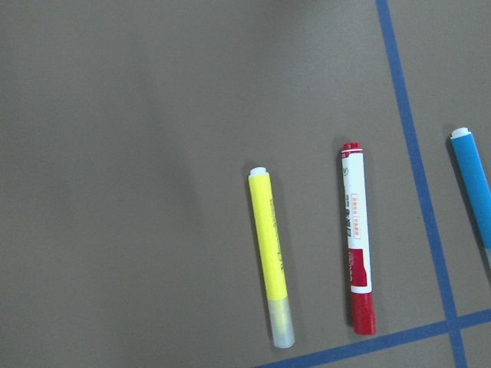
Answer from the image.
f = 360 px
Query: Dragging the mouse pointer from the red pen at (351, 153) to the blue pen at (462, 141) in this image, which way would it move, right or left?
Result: right
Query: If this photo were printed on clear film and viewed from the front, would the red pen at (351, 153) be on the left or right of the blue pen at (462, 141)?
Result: left
